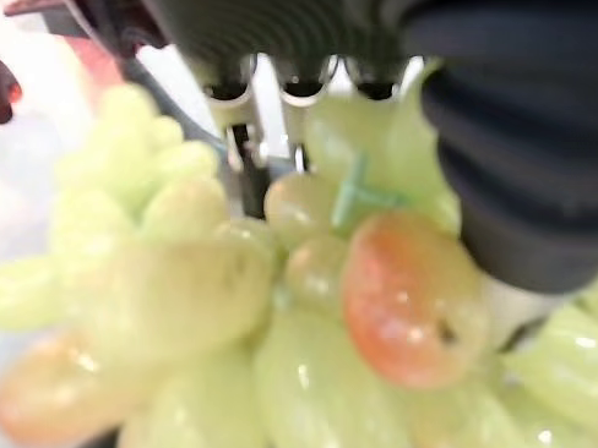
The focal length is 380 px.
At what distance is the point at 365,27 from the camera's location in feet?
0.23

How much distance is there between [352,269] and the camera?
0.08 m

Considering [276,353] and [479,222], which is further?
[276,353]

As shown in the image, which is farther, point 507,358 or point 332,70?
point 332,70

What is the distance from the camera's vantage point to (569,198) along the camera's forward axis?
0.05 m

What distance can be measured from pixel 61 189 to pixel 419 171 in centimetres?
11.6

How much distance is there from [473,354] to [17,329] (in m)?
0.13

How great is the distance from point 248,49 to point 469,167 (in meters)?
0.05

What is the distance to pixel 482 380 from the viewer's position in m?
0.08

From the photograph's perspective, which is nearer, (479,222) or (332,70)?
(479,222)

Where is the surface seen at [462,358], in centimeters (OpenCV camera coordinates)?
(3.1, 2.5, 6.8)

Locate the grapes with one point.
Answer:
[304, 350]

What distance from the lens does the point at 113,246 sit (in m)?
0.11

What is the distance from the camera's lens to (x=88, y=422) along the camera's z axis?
0.312 feet

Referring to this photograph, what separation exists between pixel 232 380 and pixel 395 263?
0.167ft

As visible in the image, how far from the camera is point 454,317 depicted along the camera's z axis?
6.7 centimetres

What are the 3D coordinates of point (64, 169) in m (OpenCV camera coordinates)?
(-0.079, -0.018, 0.143)

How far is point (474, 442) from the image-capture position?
0.07 m
